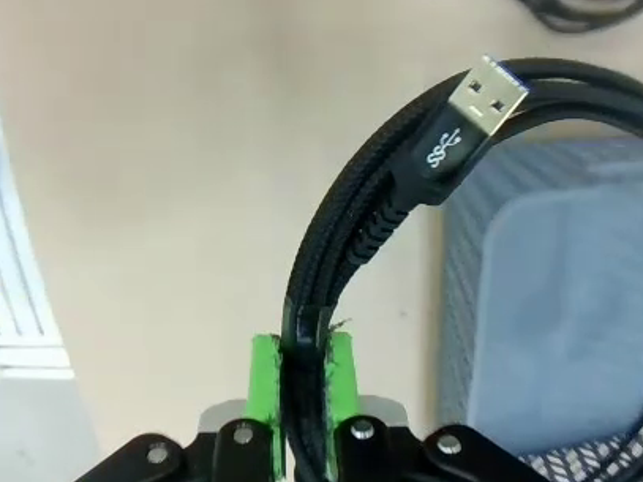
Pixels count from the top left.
Between the spot at pixel [112, 218] and the silver USB plug located at [368, 222], the more distant from the lens is the spot at pixel [112, 218].
Seen from the camera, the spot at pixel [11, 75] lies at a depth of 0.33 m.
The z-distance from the camera to the spot at pixel [493, 372] is 0.43 m.
The distance from the camera to the spot at pixel [255, 155] is 0.36 m.
